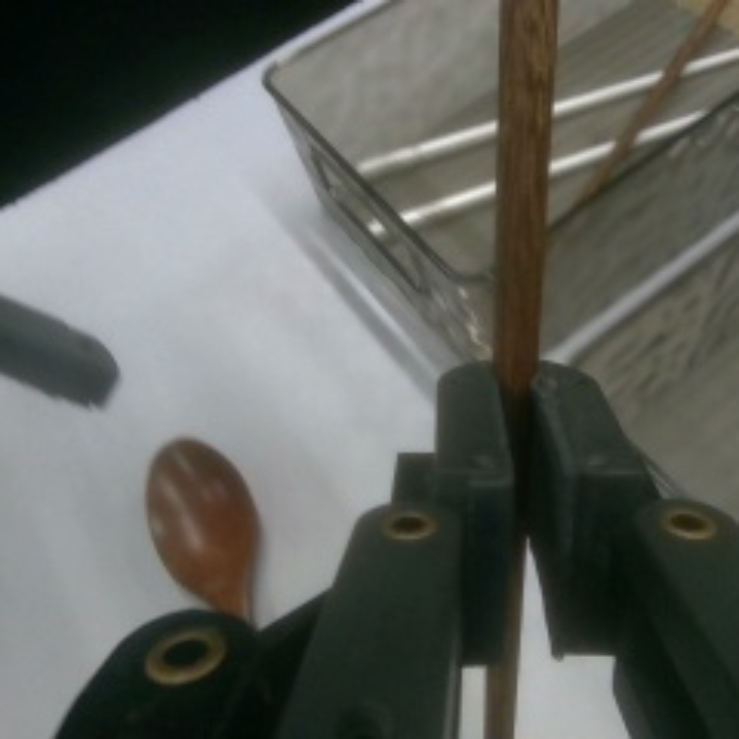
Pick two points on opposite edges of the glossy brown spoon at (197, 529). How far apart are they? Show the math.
True size ≈ 3.9 cm
Opposite edges: (152, 529), (257, 529)
Apparent size = 257 − 152 = 105 px
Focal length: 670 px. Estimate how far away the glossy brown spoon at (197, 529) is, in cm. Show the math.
Distance = focal length × true size ÷ apparent size = 670 × 3.9 ÷ 105 = 24.9 cm
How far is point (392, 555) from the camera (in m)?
0.062
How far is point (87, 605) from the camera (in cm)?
26.2
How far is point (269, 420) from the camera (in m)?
0.290
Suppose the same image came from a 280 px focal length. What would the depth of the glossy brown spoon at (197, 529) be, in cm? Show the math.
Distance = focal length × true size ÷ apparent size = 280 × 3.9 ÷ 105 = 10.4 cm
